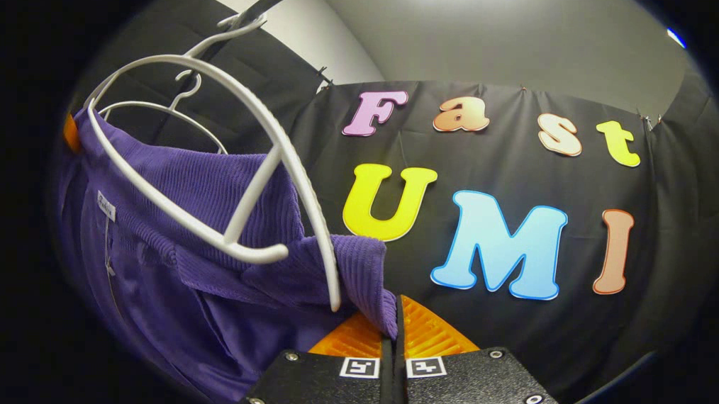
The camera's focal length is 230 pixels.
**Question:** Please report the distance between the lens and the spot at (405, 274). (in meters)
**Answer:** 0.630

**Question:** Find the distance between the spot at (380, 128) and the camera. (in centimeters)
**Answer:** 96.5

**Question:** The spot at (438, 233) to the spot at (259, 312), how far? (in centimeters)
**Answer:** 58.9

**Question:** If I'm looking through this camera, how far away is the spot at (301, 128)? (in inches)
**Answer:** 48.0

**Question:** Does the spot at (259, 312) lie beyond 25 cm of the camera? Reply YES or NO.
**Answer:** NO

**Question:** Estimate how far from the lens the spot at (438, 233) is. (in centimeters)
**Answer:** 64.4

